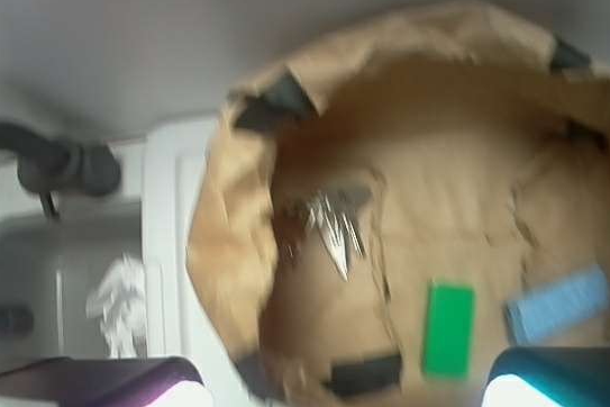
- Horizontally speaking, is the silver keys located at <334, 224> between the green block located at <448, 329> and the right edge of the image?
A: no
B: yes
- A
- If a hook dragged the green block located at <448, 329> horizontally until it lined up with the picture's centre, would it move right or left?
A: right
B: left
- B
